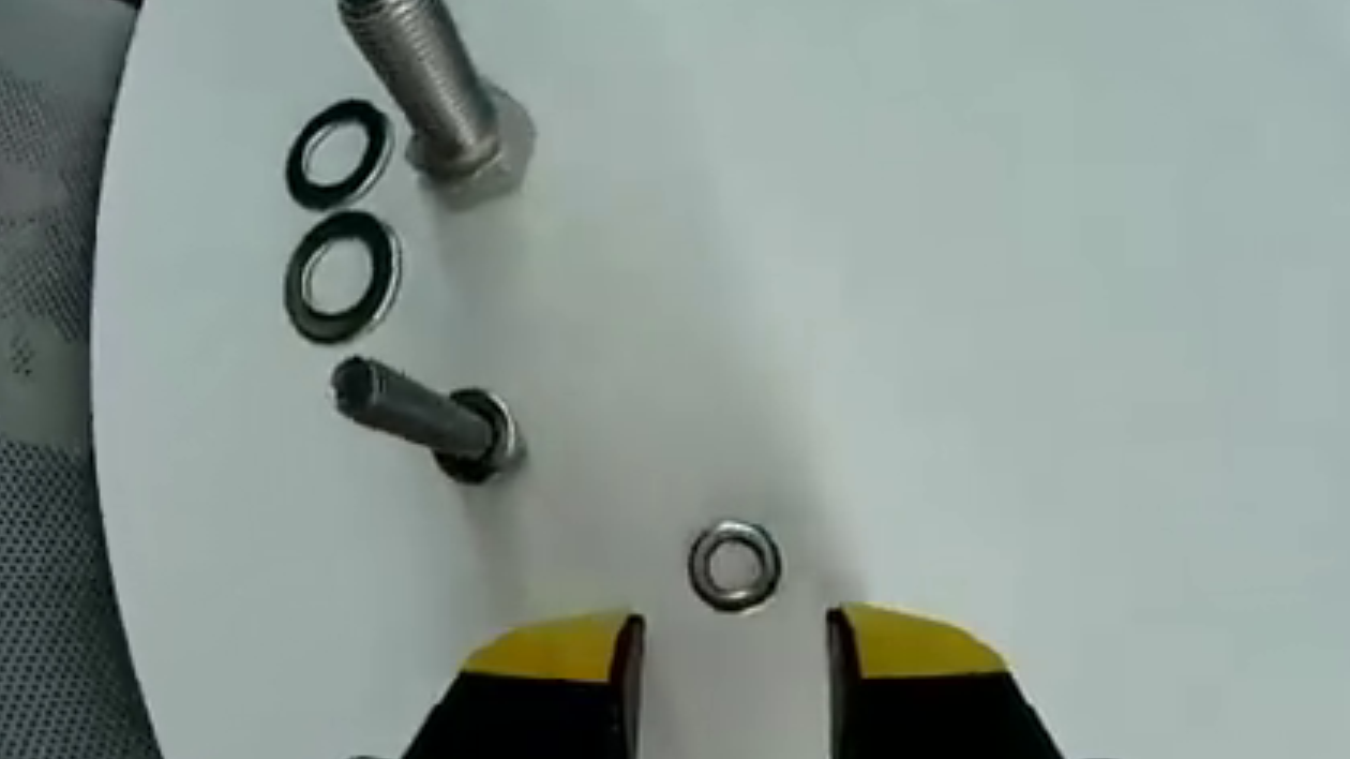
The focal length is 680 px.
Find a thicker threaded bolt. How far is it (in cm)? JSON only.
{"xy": [400, 27], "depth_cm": 10.7}
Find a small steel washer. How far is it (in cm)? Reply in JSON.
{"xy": [731, 535], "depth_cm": 13.7}
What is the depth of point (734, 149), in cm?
16.4
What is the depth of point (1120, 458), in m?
0.138
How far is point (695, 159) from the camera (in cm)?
16.4
